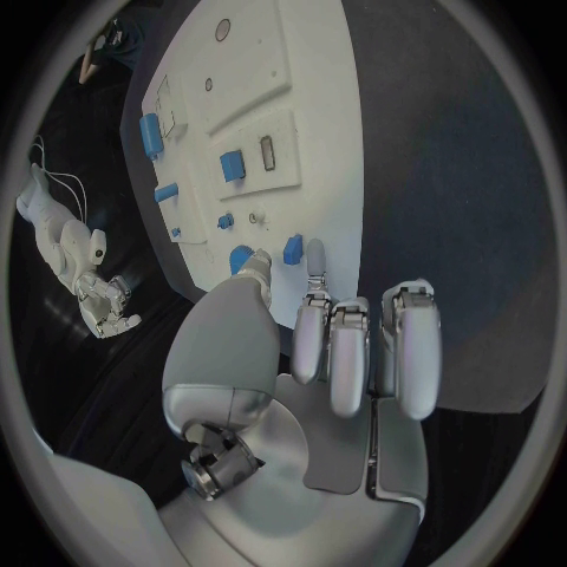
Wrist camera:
<question>How much distance separates the camera from the point at <170, 213>?</question>
<answer>23.7 cm</answer>
<question>Point to any board.</question>
<answer><319, 142></answer>
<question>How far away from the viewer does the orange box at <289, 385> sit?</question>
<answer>This image doesn't seem to have an orange box in it.</answer>
